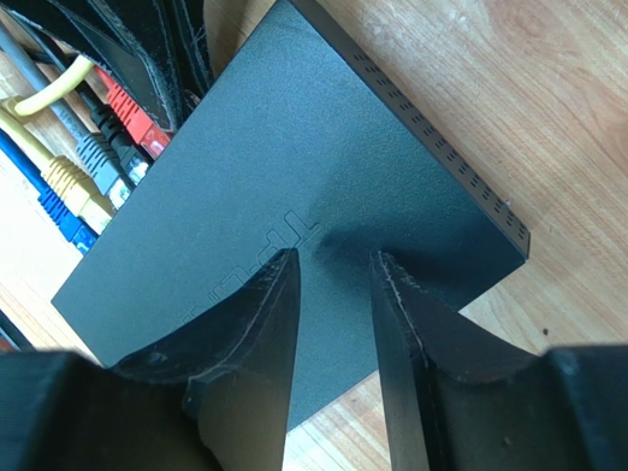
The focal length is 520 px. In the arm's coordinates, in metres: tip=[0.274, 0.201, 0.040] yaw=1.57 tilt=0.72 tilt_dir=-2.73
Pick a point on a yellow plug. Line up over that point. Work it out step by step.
Yellow plug: pixel (67, 181)
Where the gripper would land: (347, 255)
Error right in the picture ≈ -0.116 m
Error up in the picture ≈ 0.014 m
Picture right, in the arm's axes = (cos(yaw), sin(yaw)) = (cos(1.57), sin(1.57)) = (0.001, 1.000)
Picture up, in the arm's axes = (-sin(yaw), cos(yaw)) = (-1.000, 0.001)
Move = error right × picture right + error up × picture up = -0.116 × (0.001, 1.000) + 0.014 × (-1.000, 0.001) = (-0.014, -0.116) m
Goal = tip + move = (0.274, 0.201) + (-0.014, -0.116) = (0.260, 0.085) m
Length of the move = √((-0.014)² + (-0.116)²) = 0.117 m
Lined up to begin with (within 0.02 m)? 0.117 ≥ 0.02, so no
